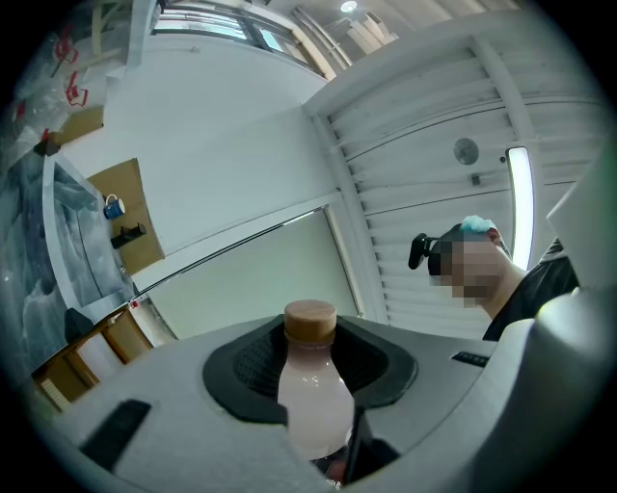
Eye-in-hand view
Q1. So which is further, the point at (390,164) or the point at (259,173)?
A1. the point at (390,164)

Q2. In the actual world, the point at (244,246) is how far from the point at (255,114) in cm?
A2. roughly 119.1 cm

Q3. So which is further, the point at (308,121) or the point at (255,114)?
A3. the point at (308,121)

